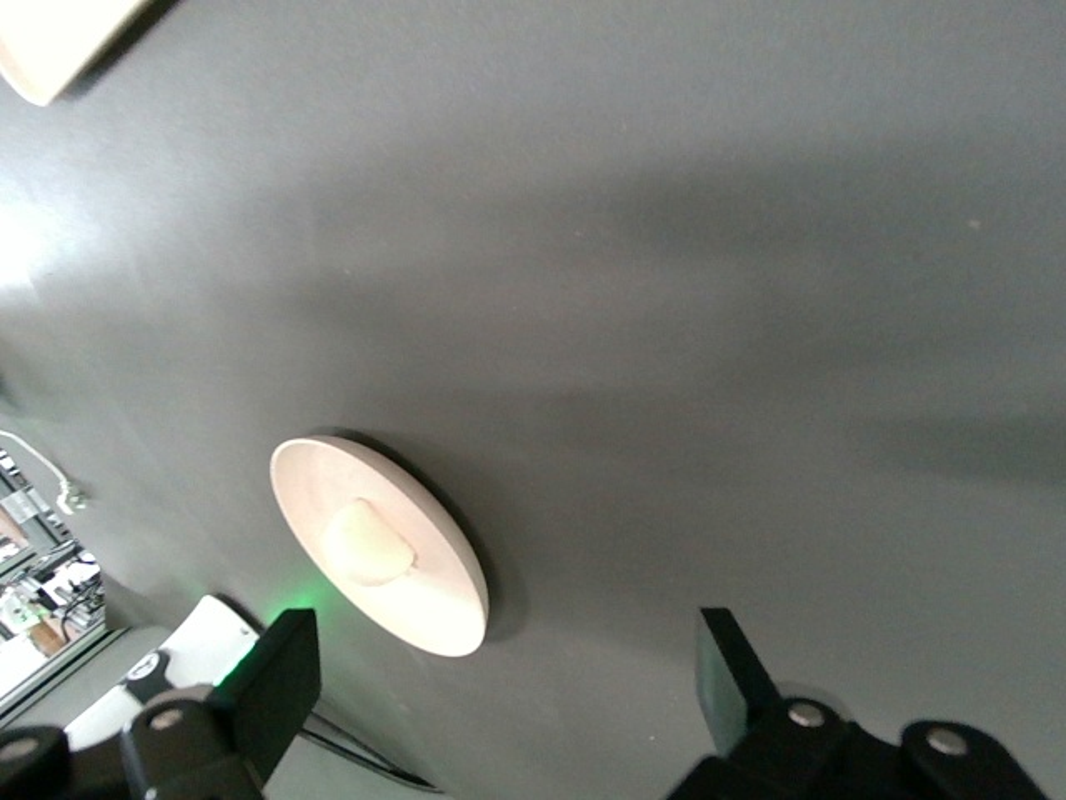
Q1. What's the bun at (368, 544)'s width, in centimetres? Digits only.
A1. 6.2

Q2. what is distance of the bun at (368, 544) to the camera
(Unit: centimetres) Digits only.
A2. 44.6

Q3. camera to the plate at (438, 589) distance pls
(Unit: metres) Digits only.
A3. 0.473

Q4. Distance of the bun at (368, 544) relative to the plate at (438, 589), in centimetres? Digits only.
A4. 6.5

